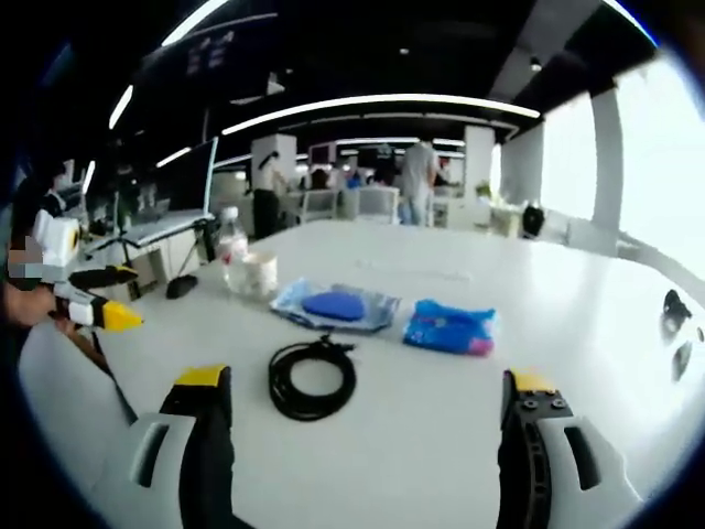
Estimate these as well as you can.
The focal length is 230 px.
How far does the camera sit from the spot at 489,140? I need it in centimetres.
447.3
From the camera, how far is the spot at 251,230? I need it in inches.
155.8
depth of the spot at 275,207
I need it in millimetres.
3456
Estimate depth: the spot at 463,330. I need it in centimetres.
31.0
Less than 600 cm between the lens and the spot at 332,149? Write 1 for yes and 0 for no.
1
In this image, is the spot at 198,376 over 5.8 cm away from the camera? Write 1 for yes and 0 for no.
1
